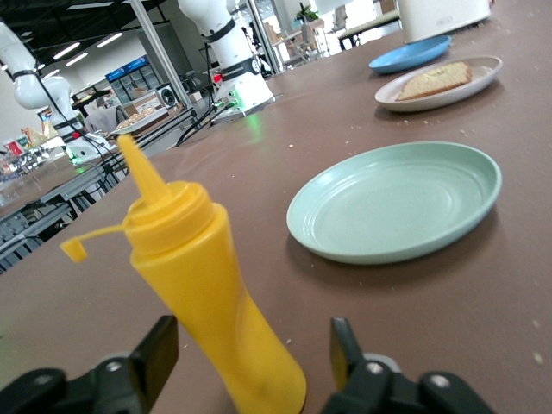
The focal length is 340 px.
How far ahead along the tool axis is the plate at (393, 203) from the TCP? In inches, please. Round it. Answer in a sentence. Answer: Depth-wise, along the approach, the plate at (393, 203) lies in front of the fingers by 7 inches.
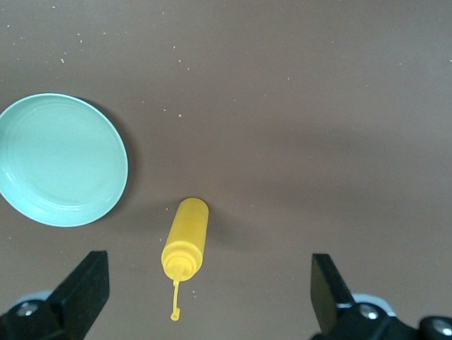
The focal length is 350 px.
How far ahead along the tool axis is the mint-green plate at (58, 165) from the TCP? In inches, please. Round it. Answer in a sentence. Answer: Depth-wise, along the approach, the mint-green plate lies in front of the fingers by 14 inches.
